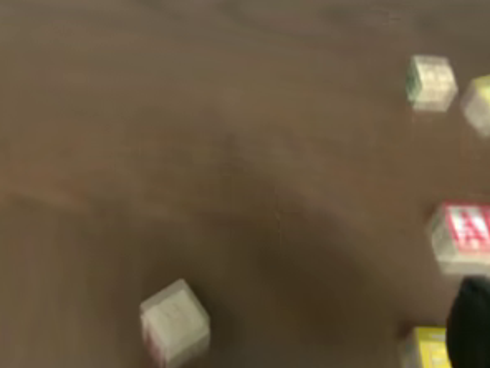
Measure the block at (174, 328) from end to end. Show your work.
Real size ≈ 4.3 cm
Endpoints: (154, 296), (193, 358)
Apparent size = √((193 − 154)² + (358 − 296)²) = 73 px
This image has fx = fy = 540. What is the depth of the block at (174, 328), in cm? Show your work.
Depth = focal length × real size / apparent size = 540 × 4.3 / 73 = 31.8 cm
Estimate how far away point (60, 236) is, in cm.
37.7
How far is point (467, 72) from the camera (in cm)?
51.0
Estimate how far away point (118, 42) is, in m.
0.52
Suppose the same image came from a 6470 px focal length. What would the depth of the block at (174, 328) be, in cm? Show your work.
Depth = focal length × real size / apparent size = 6470 × 4.3 / 73 = 381.1 cm
